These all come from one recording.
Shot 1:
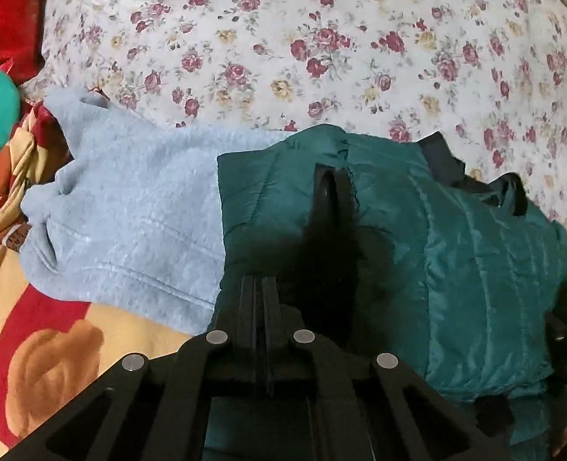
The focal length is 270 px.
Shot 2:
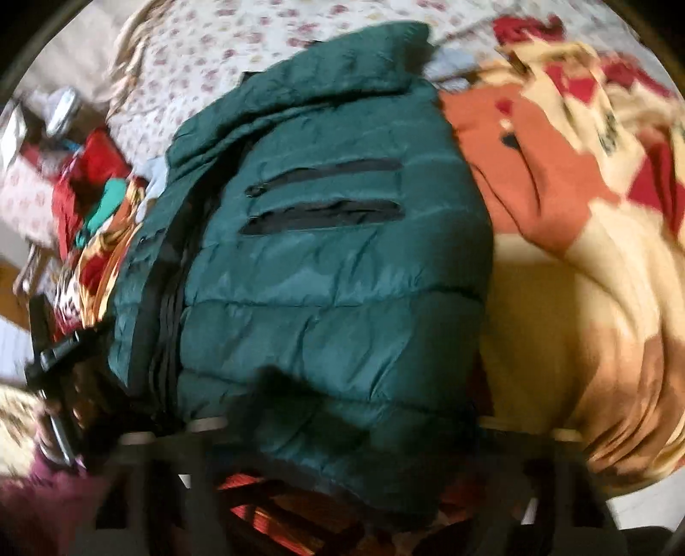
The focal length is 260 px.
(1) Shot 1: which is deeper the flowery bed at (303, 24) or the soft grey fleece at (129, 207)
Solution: The flowery bed.
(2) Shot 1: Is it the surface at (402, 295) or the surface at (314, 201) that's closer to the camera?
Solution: The surface at (402, 295).
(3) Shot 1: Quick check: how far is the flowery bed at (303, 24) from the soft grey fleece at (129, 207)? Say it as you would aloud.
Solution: Twenty-seven centimetres.
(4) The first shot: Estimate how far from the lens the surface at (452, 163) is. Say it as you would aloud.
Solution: Twenty-one centimetres.
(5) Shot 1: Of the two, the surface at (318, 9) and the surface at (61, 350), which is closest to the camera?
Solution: The surface at (61, 350).
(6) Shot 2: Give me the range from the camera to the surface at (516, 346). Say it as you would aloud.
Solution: Ten centimetres.
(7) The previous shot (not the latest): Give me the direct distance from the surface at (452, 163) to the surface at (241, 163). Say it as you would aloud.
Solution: Twenty centimetres.
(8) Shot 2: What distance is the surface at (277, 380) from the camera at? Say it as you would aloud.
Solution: Twelve centimetres.
